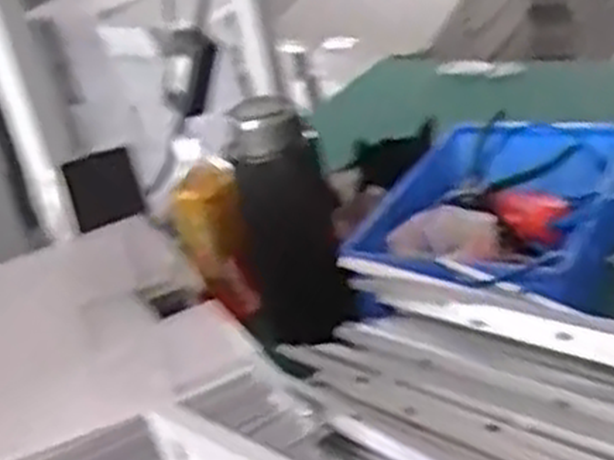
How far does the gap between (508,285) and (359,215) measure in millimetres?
216

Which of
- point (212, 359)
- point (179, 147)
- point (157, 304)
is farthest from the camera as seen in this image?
point (179, 147)

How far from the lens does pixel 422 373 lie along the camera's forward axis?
0.69 meters

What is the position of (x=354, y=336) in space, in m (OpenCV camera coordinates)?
(0.036, 0.080, 0.745)

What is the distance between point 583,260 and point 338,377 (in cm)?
22.0

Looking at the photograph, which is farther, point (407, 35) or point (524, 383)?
point (407, 35)

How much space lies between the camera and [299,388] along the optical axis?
615 mm

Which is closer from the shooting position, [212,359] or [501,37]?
[212,359]

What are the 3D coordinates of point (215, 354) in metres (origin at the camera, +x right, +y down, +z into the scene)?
(-0.055, 0.074, 0.597)

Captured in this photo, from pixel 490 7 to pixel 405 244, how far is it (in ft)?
4.14

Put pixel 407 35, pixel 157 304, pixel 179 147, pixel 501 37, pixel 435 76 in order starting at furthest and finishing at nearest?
pixel 501 37 > pixel 407 35 > pixel 435 76 > pixel 179 147 > pixel 157 304

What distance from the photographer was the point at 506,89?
4.514 ft

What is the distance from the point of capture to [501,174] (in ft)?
3.15

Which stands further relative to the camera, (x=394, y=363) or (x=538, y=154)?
(x=538, y=154)

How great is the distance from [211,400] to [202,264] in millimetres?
368

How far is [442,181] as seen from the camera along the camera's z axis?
96.1cm

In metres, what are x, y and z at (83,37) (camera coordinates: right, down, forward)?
(-0.420, -0.364, 1.890)

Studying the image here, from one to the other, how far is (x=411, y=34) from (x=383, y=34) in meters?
0.05

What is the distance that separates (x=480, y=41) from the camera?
1.99 meters

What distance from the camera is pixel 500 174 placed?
96.2 centimetres

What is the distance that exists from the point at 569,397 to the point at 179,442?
31.0 cm

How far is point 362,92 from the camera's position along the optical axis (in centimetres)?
148.9

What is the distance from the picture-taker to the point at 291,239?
86.2 cm
